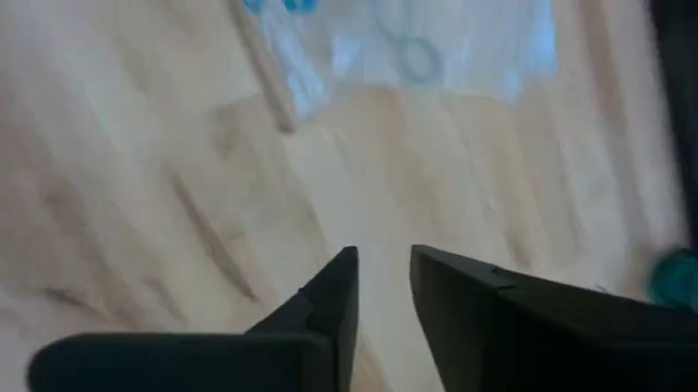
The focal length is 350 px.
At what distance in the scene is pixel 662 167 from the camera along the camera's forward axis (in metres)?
0.34

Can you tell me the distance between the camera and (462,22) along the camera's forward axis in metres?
0.26

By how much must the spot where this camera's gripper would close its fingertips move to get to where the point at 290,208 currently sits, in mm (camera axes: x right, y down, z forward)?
(-50, -11, 124)

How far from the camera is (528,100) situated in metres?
0.29

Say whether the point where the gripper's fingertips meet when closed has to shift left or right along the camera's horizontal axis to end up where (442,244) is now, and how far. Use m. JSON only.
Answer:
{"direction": "right", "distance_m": 0.059}

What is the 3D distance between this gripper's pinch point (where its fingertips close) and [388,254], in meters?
0.15

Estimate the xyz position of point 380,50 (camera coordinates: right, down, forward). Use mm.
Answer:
(20, -101, 242)

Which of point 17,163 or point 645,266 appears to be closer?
point 17,163

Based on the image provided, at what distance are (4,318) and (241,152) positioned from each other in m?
0.15

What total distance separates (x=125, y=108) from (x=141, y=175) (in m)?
0.04

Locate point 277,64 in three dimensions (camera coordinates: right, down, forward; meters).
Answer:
(-0.047, -0.084, 0.223)

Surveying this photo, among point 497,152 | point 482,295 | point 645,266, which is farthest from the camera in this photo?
point 645,266

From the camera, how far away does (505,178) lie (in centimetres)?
28.5

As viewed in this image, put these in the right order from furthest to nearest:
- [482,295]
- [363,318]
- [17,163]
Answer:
[363,318], [17,163], [482,295]

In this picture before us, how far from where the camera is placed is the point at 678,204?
356 millimetres

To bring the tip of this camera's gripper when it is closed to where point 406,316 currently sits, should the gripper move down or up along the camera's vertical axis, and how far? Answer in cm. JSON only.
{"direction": "down", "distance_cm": 7.1}

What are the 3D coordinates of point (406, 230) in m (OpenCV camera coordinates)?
(0.041, 0.024, 0.261)

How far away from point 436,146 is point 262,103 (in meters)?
0.13

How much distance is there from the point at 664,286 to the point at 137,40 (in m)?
0.49

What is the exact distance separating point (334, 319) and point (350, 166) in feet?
0.60

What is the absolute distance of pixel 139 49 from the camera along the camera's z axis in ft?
0.65

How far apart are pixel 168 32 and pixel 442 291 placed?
21.3 cm

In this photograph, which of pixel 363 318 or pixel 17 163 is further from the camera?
pixel 363 318

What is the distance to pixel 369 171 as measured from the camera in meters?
0.25

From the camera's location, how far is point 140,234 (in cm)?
20.6

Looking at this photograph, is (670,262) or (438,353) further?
(670,262)

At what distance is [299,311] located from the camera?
66 mm
